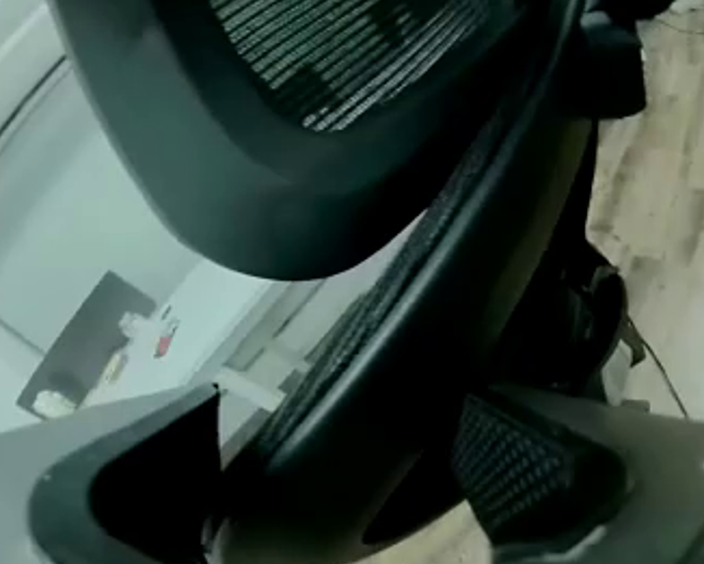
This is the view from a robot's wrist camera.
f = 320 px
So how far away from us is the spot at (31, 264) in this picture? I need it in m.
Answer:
1.071 m
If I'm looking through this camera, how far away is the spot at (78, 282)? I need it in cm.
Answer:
120.2 cm
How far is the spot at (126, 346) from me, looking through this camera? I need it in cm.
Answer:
112.8 cm
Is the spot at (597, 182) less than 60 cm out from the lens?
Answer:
no
